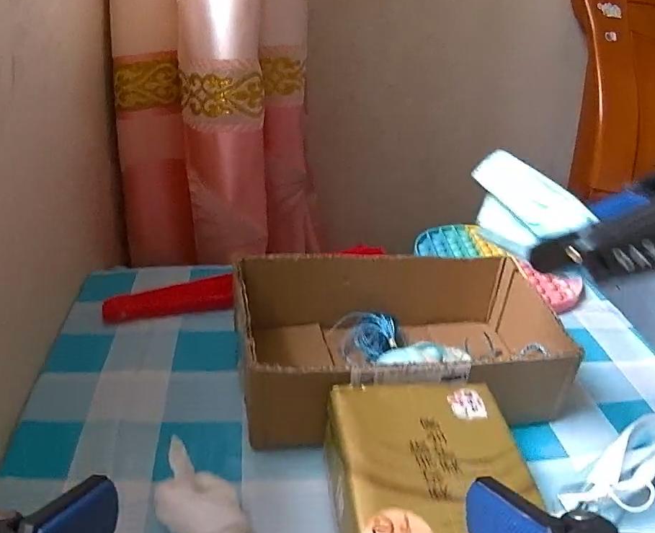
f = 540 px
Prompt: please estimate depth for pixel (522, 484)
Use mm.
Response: 228 mm

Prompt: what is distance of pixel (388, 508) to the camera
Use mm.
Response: 213 mm

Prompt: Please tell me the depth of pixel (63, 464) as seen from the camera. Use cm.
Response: 29.4 cm

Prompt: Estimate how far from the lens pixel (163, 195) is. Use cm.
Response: 64.7 cm

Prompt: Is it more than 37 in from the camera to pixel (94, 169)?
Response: no

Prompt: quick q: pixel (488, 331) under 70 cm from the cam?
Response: yes

